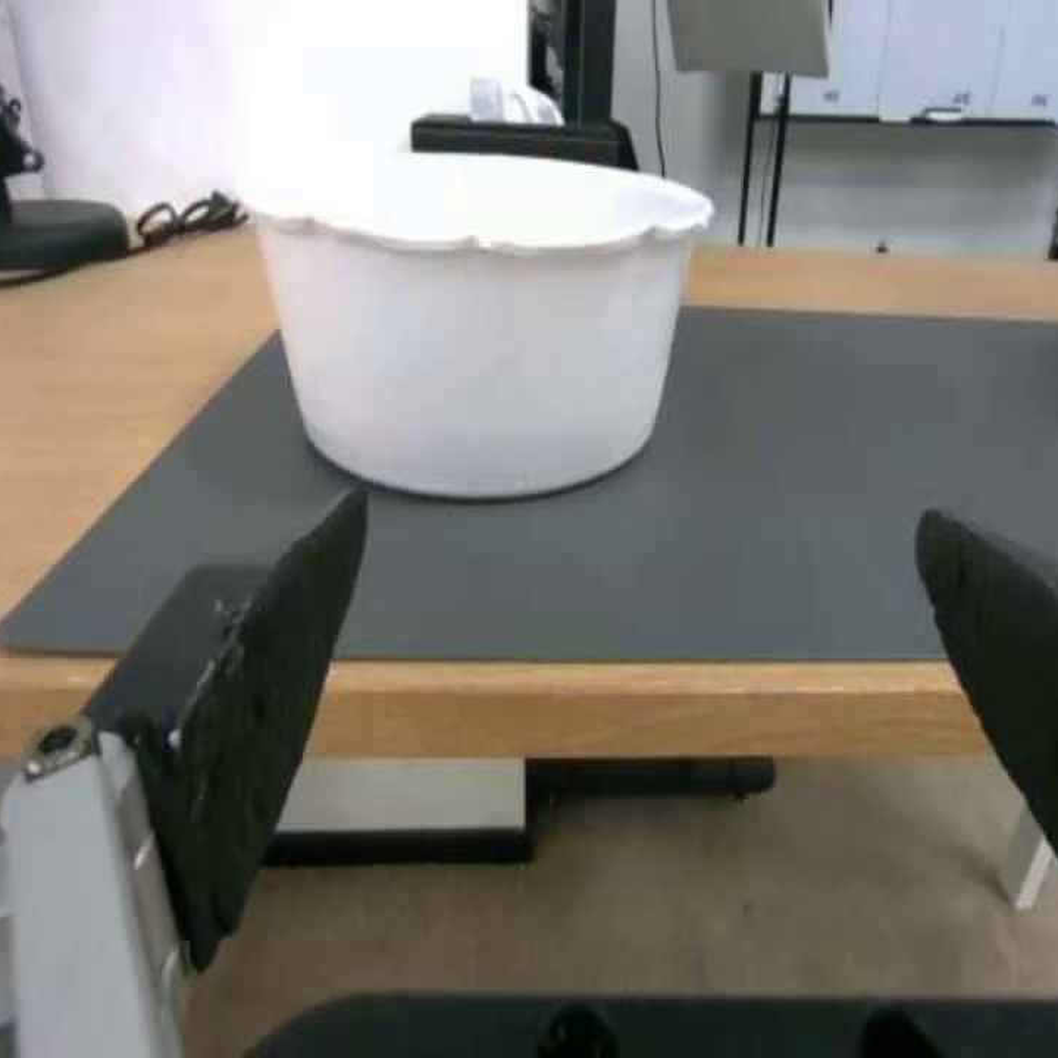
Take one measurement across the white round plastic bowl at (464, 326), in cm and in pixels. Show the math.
Actual size ≈ 18.4 cm
Opposite edges: (281, 326), (673, 326)
Apparent size = 673 − 281 = 392 px
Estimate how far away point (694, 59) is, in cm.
202.4
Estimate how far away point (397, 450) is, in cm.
32.3
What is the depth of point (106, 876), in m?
0.065
